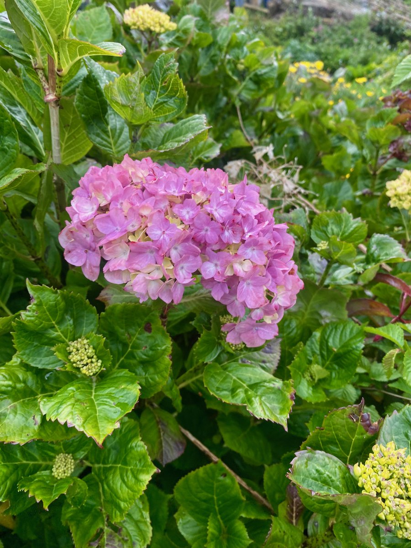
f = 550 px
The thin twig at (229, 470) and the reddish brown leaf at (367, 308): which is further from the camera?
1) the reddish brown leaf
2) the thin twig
1) the reddish brown leaf
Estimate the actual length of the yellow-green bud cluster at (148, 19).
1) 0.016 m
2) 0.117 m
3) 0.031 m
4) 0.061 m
4) 0.061 m
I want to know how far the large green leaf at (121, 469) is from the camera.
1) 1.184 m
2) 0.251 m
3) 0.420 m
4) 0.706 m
3) 0.420 m
